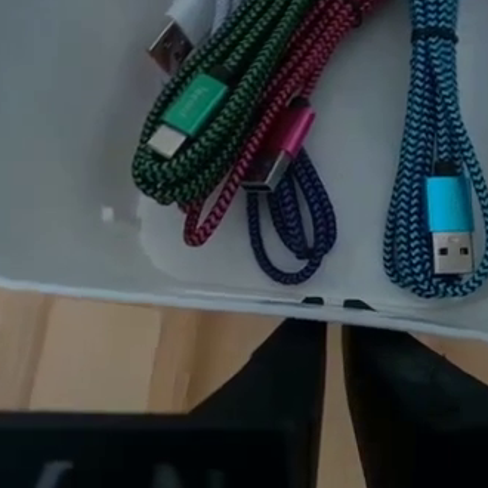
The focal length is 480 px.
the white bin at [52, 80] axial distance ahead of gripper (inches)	1.4
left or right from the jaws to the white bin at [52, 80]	left
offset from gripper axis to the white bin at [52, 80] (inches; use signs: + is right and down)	(-2.9, -2.1)
